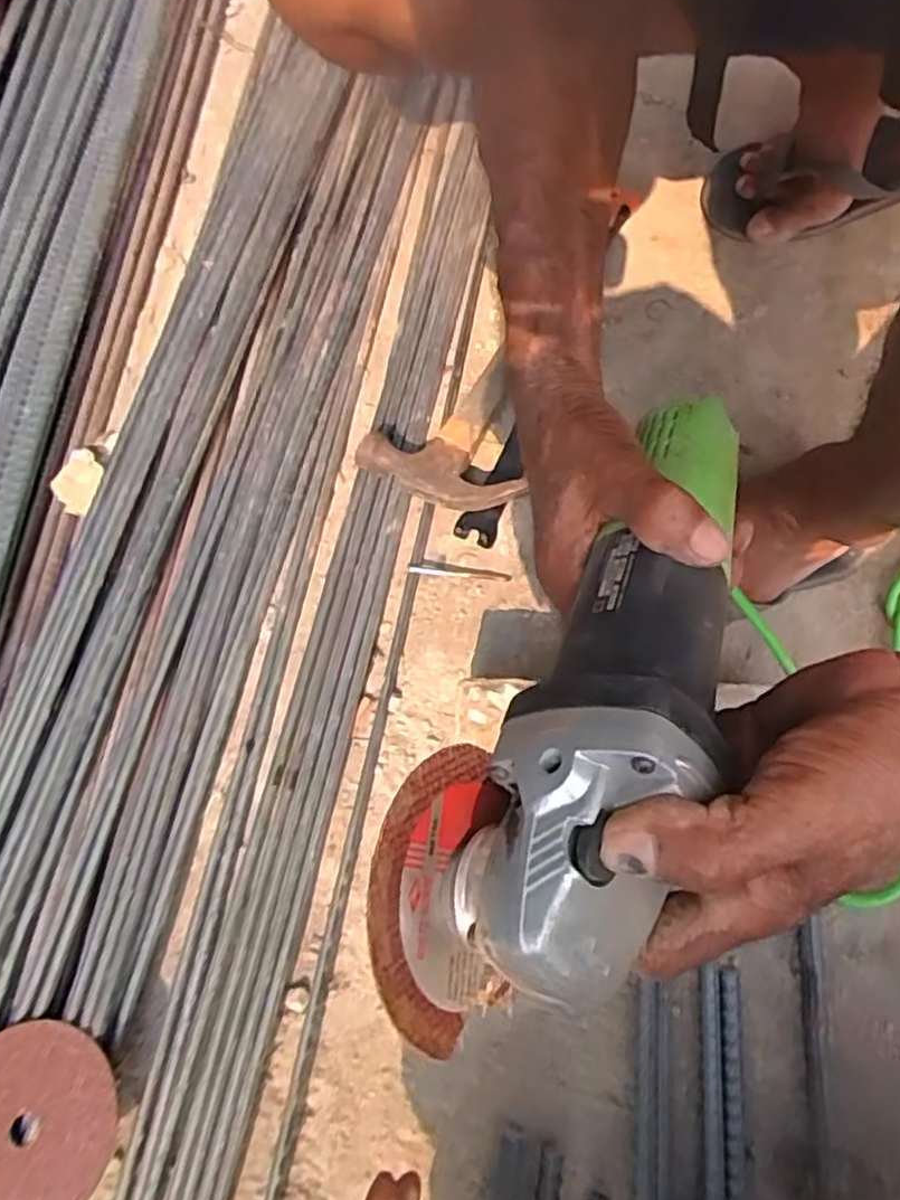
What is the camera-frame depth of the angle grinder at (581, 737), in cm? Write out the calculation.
Edge pixels: (735, 429), (423, 1053)
Actual size across the line of sight ~ 26.8 cm
Apparent size = sqrt((735 - 423)**2 + (1053 - 429)**2) = 698 px
Focal length ~ 750 px
Depth = focal length * actual size / apparent size = 750 * 26.8 / 698 = 28.8 cm
